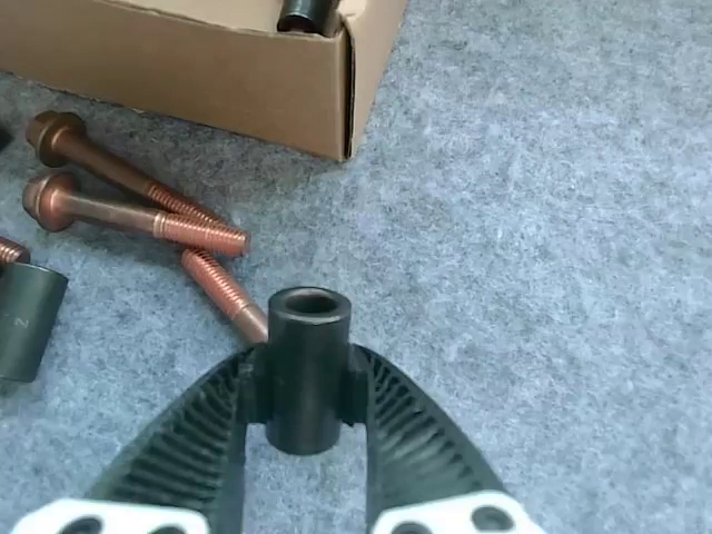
What's the camera's distance to pixel <261, 306>?
1) 26 cm
2) 40 cm
3) 16 cm
Answer: 3) 16 cm
Give me the depth of pixel <213, 338>.
1) 25 cm
2) 38 cm
3) 10 cm
4) 16 cm
Answer: 4) 16 cm
Of pixel <658, 273> and pixel <282, 516>, is the latter farther from the camera?
1) No
2) Yes
Answer: 1) No
